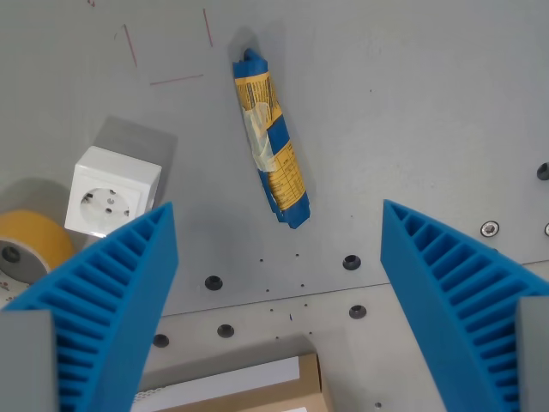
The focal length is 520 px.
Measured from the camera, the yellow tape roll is 44.7cm away.
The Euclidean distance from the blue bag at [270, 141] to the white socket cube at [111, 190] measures 14.5cm.
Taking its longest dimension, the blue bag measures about 15.5cm.
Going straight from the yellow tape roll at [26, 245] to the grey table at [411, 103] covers 35.1cm.
